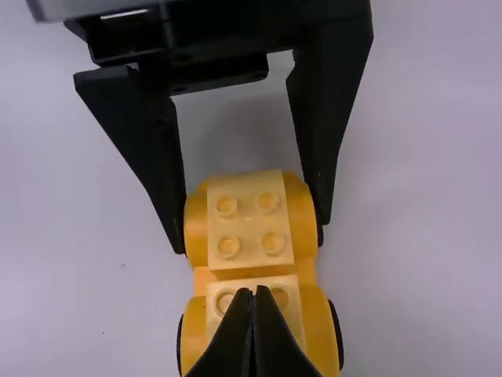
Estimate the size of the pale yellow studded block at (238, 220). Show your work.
Physical size ~ 3.1 cm
Endpoints: (208, 223), (288, 216)
Size in pixels = sqrt((288 - 208)**2 + (223 - 216)**2) = 80 px
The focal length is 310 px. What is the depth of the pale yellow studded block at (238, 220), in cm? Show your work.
Distance = focal length * physical size / size in pixels = 310 * 3.1 / 80 = 12.0 cm
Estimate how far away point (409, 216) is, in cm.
15.3
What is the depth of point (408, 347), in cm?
12.9
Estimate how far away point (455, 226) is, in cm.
14.8
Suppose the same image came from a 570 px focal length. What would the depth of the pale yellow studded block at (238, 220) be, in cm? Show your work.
Distance = focal length * physical size / size in pixels = 570 * 3.1 / 80 = 22.1 cm
